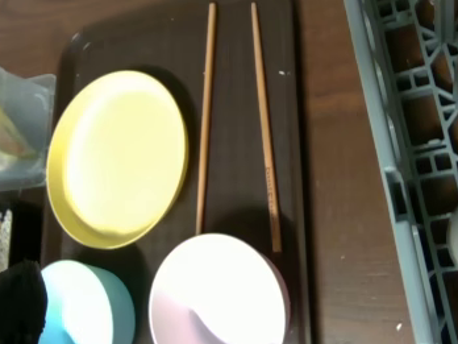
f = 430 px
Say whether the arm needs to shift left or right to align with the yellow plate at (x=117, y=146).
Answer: Left.
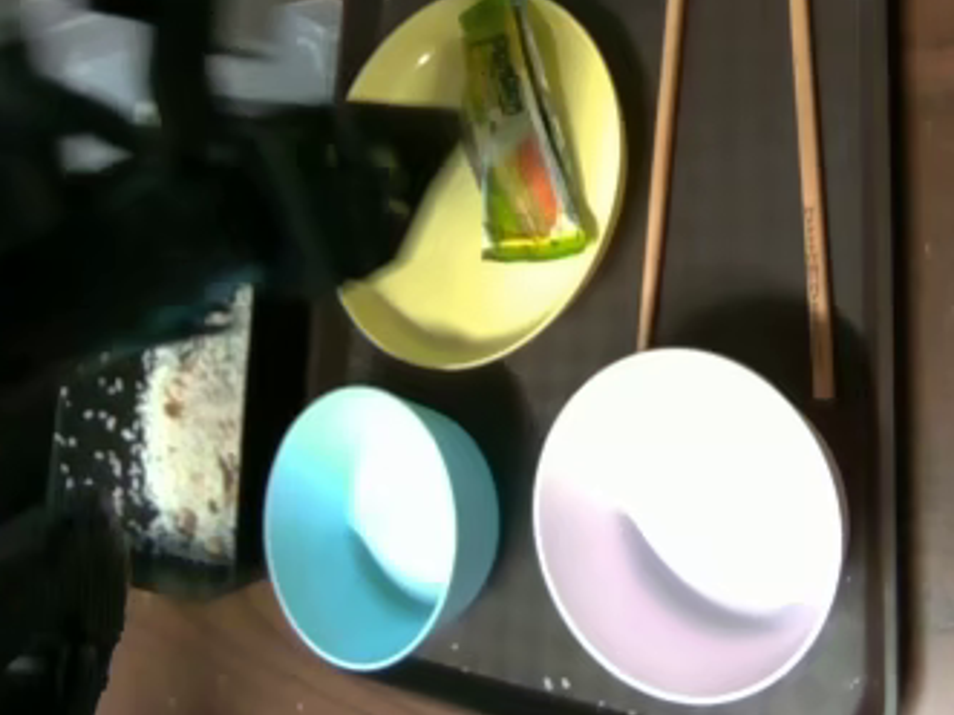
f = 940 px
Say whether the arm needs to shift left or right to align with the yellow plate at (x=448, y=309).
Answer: Left.
